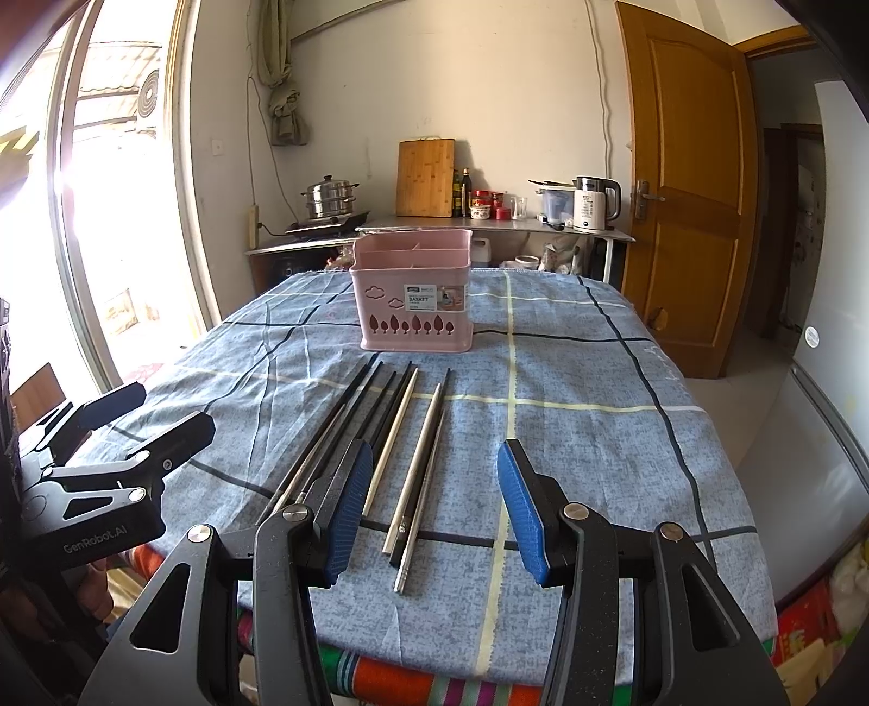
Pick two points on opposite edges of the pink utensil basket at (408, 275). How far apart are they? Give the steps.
Real span ~ 14.0 cm
Opposite edges: (354, 291), (467, 290)
Apparent span = sqrt((467 - 354)**2 + (291 - 290)**2) = 113 px
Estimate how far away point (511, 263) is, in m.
1.638
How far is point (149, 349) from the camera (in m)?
2.149
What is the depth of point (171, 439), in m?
0.116
